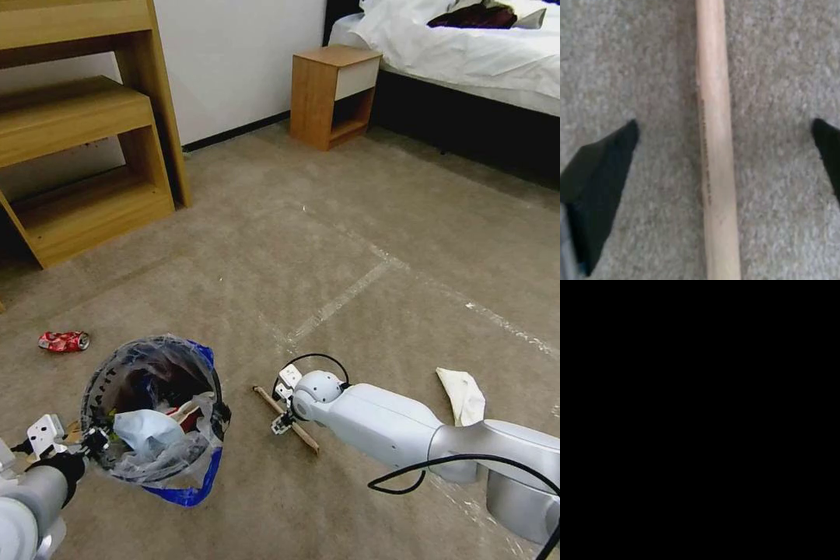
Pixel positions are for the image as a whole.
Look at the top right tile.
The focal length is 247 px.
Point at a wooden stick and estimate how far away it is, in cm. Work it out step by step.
Position in the image: (714, 128)
Opposite edges: (700, 123), (730, 121)
Span in pixels = sqrt((730 - 700)**2 + (123 - 121)**2) = 30 px
Real span ~ 1.4 cm
Depth = focal length * real span / span in pixels = 247 * 1.4 / 30 = 11.5 cm
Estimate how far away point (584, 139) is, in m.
0.118
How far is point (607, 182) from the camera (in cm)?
9.3
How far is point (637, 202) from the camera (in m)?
0.123
